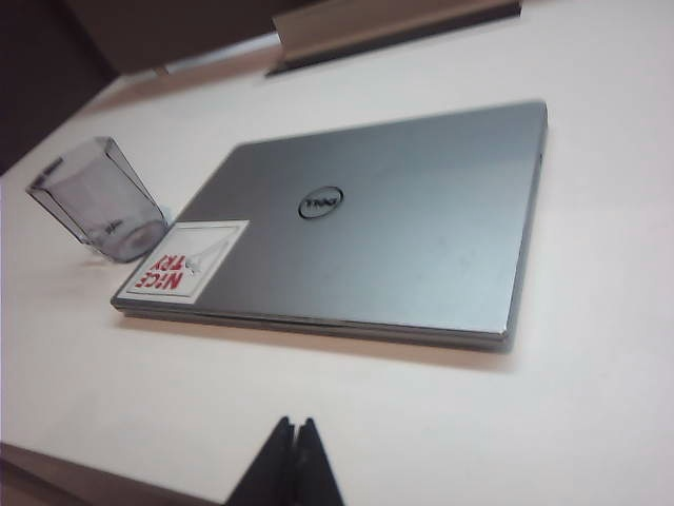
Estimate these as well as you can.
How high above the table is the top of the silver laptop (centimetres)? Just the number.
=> 2.0
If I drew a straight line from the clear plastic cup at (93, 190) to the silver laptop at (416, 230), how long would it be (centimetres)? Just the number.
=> 28.8
